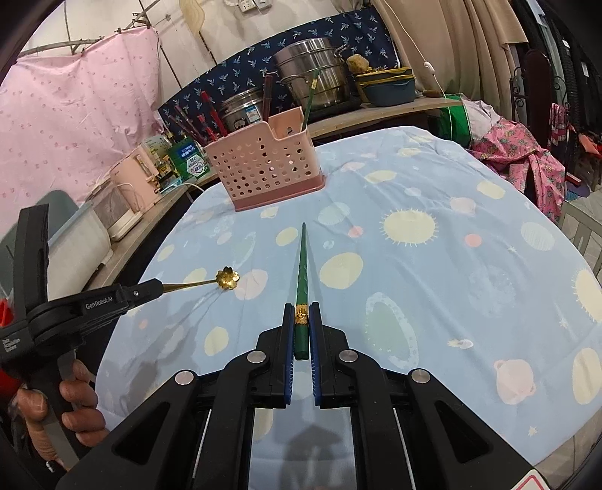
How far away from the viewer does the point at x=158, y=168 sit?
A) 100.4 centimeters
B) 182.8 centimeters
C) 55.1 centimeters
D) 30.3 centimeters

A

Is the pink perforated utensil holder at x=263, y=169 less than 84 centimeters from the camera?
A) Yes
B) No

A

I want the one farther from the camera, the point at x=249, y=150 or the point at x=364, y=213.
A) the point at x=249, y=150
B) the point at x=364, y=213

A

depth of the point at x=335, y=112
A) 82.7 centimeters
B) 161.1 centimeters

A

